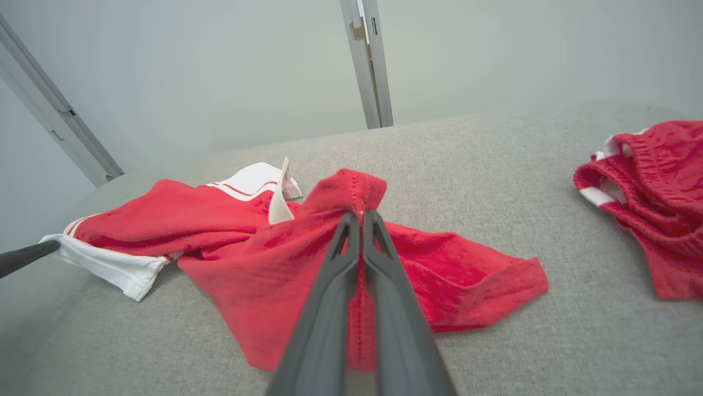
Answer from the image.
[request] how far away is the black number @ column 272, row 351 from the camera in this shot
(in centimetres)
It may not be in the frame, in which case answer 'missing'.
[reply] missing
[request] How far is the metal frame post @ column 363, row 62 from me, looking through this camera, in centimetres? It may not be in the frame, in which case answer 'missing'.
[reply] Approximately 66.3 cm
